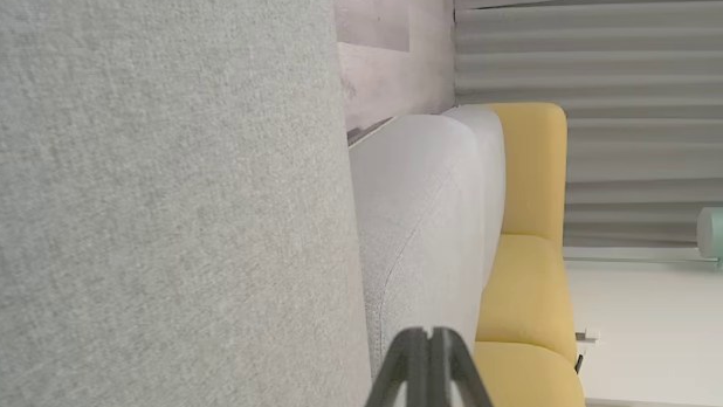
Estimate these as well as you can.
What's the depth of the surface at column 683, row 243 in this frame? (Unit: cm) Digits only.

342

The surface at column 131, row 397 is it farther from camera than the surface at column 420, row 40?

nope

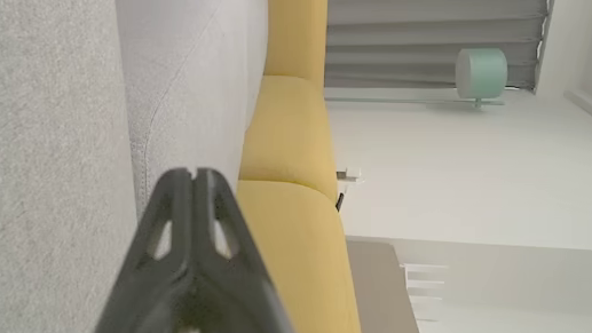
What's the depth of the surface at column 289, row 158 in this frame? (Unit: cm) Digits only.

195

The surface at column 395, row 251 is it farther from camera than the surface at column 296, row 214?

yep

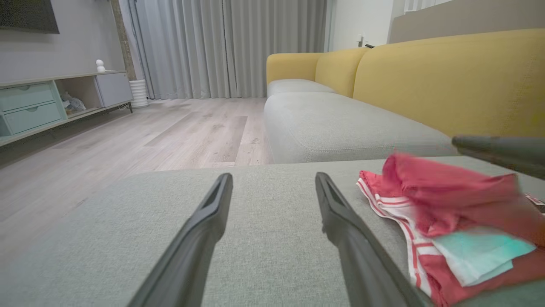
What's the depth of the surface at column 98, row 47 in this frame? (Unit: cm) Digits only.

236

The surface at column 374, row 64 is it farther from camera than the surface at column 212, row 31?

nope

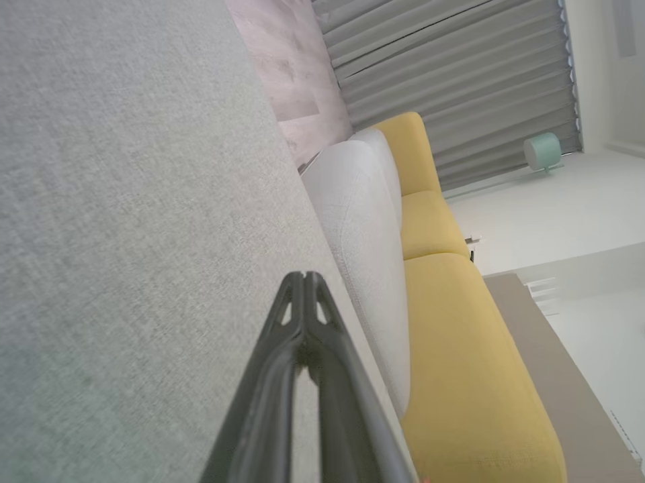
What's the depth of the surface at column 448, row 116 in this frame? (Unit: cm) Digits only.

336

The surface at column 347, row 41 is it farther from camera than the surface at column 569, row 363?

yep

